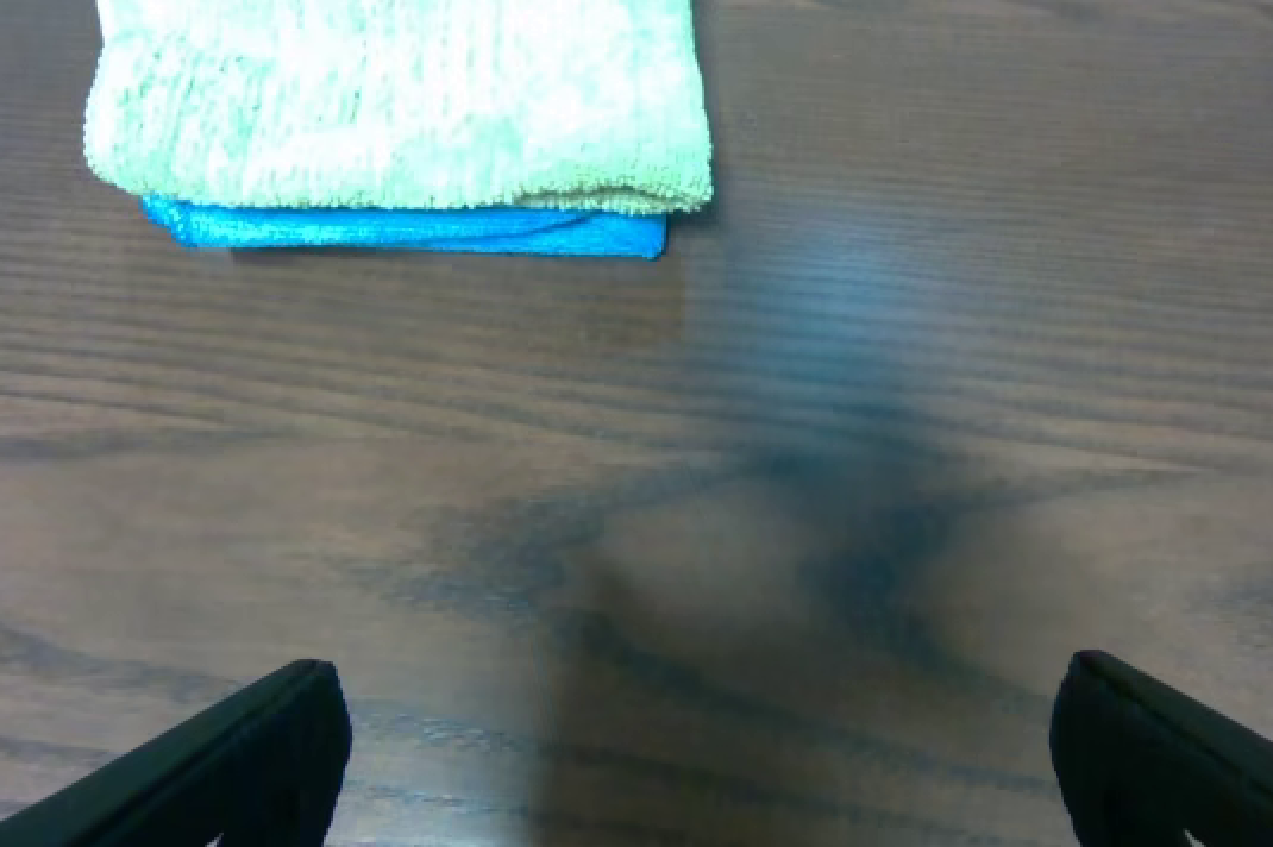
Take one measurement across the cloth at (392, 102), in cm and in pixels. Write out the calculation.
Real size ≈ 15.1 cm
Edge pixels: (89, 102), (703, 102)
Apparent size = 703 - 89 = 614 px
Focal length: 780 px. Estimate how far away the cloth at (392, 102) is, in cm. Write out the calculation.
Distance from the camera = focal length × real size / apparent size = 780 × 15.1 / 614 = 19.2 cm
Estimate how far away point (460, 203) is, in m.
0.203
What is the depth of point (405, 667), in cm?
19.1
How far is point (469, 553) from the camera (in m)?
0.203
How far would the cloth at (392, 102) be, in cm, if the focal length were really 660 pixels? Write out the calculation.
Distance from the camera = focal length × real size / apparent size = 660 × 15.1 / 614 = 16.2 cm
